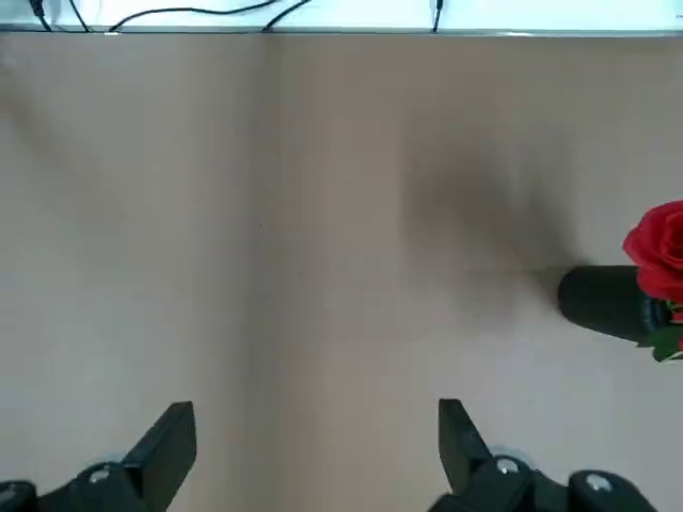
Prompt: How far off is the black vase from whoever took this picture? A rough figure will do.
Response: around 51 cm

